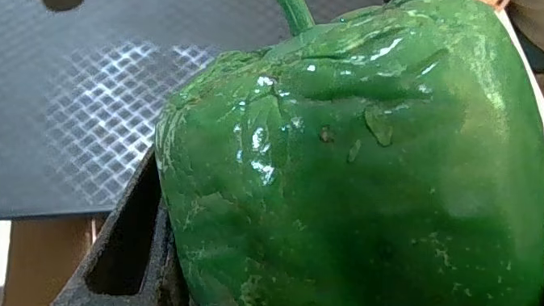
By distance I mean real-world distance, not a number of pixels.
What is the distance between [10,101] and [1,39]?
2.88 inches

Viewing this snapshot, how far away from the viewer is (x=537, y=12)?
0.703 meters

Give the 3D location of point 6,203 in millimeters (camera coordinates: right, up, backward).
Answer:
(-162, -31, -331)

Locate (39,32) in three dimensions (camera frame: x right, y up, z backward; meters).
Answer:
(-0.186, 0.097, -0.435)

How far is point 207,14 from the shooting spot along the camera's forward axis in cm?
43.9

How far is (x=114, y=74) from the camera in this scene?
0.401 metres

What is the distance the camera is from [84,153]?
35.4 centimetres

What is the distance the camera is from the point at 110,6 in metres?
0.451

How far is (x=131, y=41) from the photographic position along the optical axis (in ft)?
1.385

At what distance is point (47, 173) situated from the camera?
34.5 cm

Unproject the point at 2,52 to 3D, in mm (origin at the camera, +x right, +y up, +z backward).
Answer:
(-209, 78, -423)

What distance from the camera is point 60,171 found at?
345 mm

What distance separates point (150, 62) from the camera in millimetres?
406
